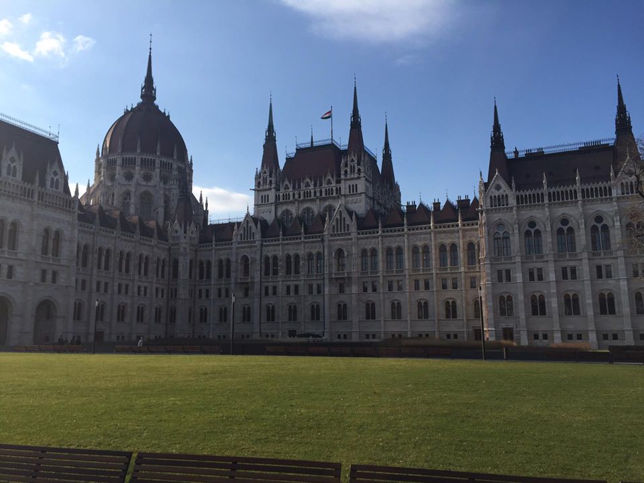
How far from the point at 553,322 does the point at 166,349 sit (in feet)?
144

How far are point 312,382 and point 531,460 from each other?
12.9 m

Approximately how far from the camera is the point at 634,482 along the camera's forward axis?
985 cm

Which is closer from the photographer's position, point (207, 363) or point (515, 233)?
point (207, 363)

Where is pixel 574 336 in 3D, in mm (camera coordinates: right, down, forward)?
(29208, 10977, 66938)

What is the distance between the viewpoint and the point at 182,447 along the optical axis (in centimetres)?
1331

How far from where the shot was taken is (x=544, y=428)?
15523 millimetres

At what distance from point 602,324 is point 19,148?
7206 cm

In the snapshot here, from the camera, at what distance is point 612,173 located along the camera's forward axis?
2670 inches

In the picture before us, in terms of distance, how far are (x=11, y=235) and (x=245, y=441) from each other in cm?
6188

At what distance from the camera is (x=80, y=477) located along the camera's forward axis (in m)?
9.84

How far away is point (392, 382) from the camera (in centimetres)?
2461

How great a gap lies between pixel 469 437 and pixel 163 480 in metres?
7.91

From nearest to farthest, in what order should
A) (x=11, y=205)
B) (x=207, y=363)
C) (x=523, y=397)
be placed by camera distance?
(x=523, y=397), (x=207, y=363), (x=11, y=205)

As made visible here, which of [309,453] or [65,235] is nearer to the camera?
[309,453]

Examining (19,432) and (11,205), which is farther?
(11,205)

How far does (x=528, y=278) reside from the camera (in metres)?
70.2

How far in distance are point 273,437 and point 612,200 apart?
64558 millimetres

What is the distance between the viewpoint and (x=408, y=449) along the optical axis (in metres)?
13.4

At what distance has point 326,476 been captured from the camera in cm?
945

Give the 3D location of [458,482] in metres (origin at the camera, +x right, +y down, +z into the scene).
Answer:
(2.13, 3.76, 9.03)

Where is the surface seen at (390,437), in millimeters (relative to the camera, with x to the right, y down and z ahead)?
(1714, 4875, 14430)

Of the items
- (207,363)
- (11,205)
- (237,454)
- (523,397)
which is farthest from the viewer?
(11,205)
